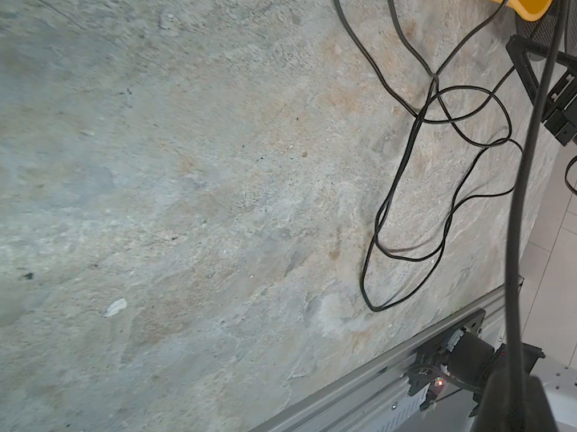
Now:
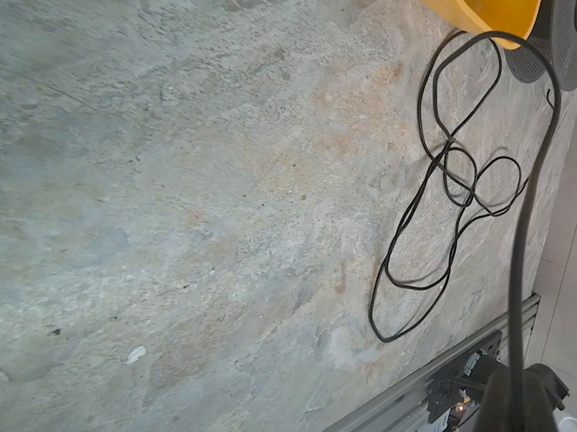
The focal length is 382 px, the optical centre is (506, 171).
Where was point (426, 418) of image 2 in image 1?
[407, 390]
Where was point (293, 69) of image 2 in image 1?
[304, 13]
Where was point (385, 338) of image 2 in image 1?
[375, 307]
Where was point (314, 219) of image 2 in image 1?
[313, 179]
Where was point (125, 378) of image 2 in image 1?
[103, 331]
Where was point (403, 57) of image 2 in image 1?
[418, 16]
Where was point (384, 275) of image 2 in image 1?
[375, 244]
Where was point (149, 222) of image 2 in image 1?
[139, 164]
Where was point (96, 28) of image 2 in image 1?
out of view
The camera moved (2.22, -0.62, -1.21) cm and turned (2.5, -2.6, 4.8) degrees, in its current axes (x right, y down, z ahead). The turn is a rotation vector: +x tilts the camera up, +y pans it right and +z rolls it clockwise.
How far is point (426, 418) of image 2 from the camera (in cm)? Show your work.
Match in image 1: (407, 390)
Lens distortion: small, but non-square pixels can throw off triangulation
Depth by eye ~ 52.4 cm
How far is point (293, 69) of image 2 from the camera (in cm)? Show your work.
Match in image 1: (304, 13)
Lens distortion: small, but non-square pixels can throw off triangulation
Depth by eye ~ 24.9 cm
